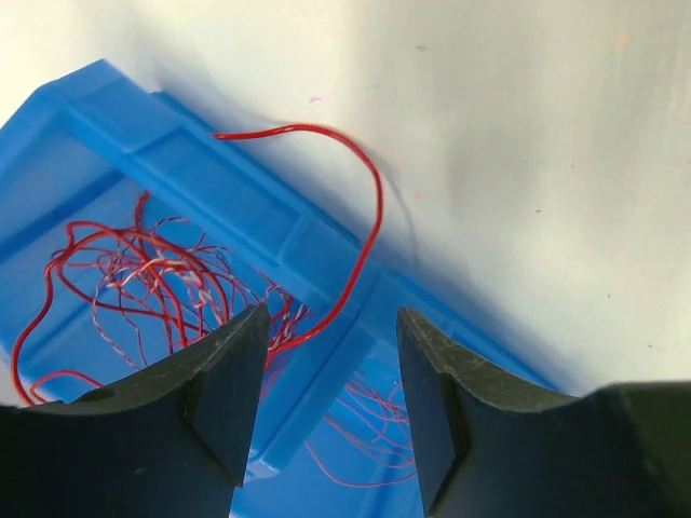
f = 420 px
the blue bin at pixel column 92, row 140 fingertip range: 4.6 inches
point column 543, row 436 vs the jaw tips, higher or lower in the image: lower
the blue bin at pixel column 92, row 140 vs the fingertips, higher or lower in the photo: higher
